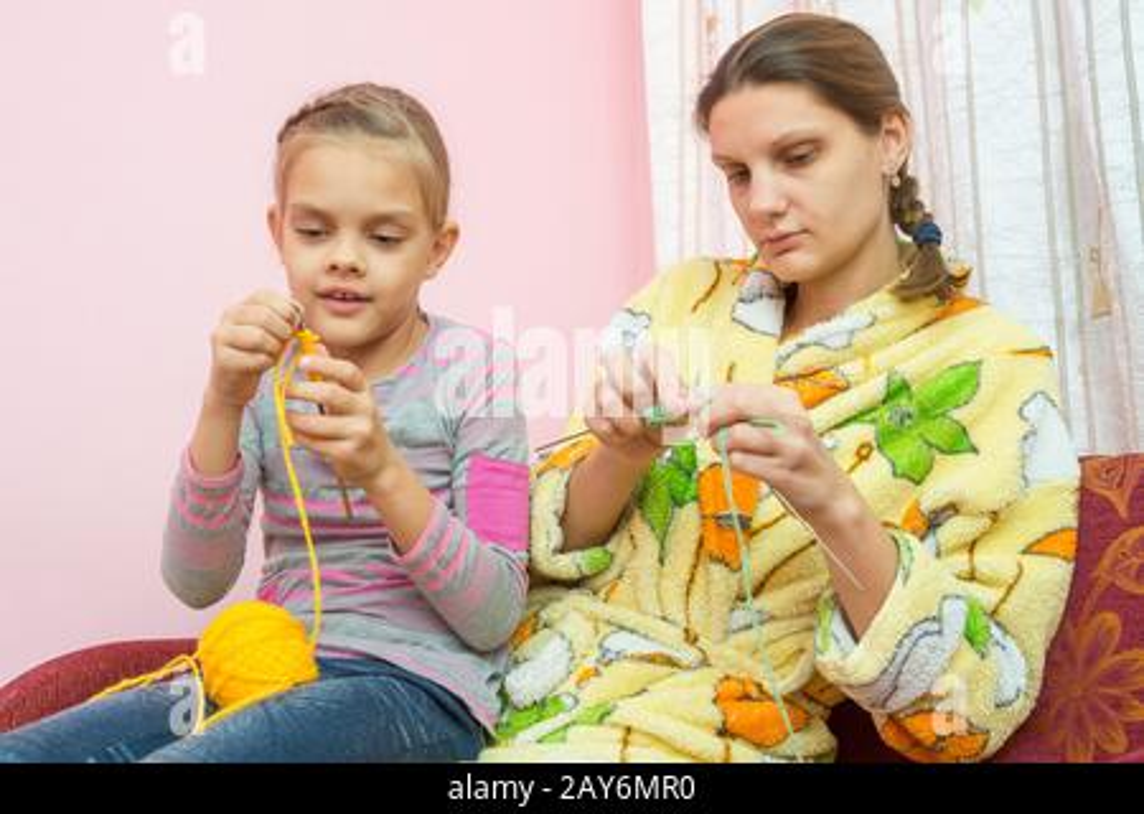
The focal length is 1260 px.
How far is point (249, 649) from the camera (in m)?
0.958
